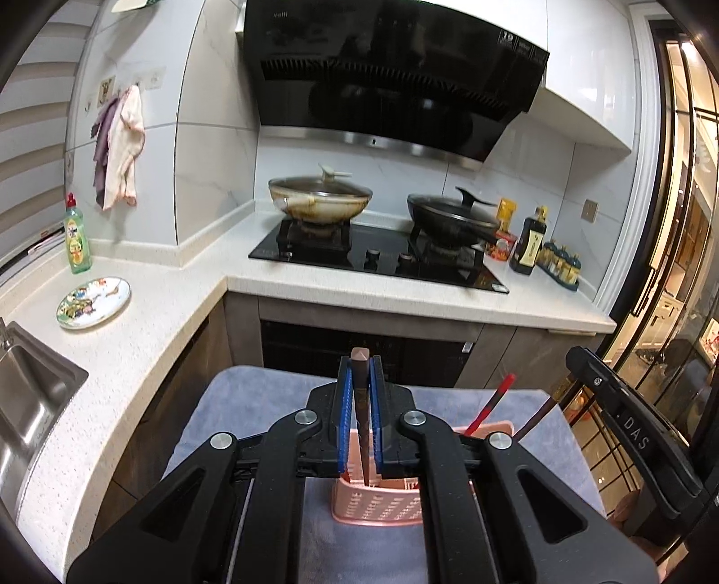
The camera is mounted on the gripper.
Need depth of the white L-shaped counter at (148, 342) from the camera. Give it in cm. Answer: ~36.2 centimetres
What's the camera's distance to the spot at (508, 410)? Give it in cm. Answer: ~43.4 centimetres
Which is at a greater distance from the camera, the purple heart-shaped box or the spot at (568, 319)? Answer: Purple heart-shaped box not visible
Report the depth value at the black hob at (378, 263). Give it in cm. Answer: ~77.6 centimetres
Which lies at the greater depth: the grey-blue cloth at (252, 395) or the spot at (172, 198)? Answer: The spot at (172, 198)
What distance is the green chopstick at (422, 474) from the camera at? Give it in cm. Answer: Green chopstick not visible
